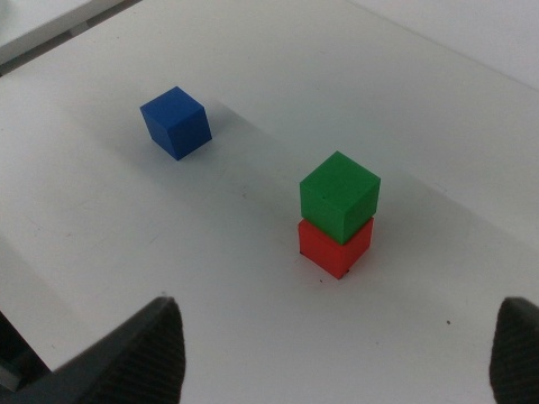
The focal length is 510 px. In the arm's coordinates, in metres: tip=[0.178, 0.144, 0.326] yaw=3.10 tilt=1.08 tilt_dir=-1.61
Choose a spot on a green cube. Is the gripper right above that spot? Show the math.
Green cube: at (339, 189)
Going straight down, the gripper lands: below the picture
Offset right in the picture ≈ 0.017 m
Offset up in the picture ≈ 0.226 m
Picture right, in the arm's axes = (cos(yaw), sin(yaw)) = (cos(3.10), sin(3.10)) = (-0.999, 0.042)
Picture up, in the arm's axes = (-sin(yaw), cos(yaw)) = (-0.042, -0.999)
Move = offset right × picture right + offset up × picture up = 0.017 × (-0.999, 0.042) + 0.226 × (-0.042, -0.999) = (-0.026, -0.225) m
Goal = tip + move = (0.178, 0.144) + (-0.026, -0.225) = (0.152, -0.081) m
Length of the move = √((-0.026)² + (-0.225)²) = 0.226 m
Lined up (within 0.02 m)? 0.226 ≥ 0.02, so no
